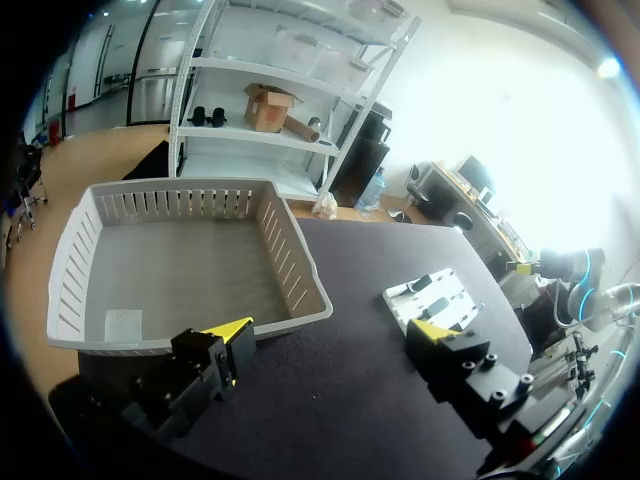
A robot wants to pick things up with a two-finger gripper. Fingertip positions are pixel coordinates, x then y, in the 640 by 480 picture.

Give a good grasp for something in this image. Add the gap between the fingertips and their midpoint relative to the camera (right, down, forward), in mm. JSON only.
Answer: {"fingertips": [[404, 276], [418, 299]], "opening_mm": 59, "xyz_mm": [162, 86, 390]}

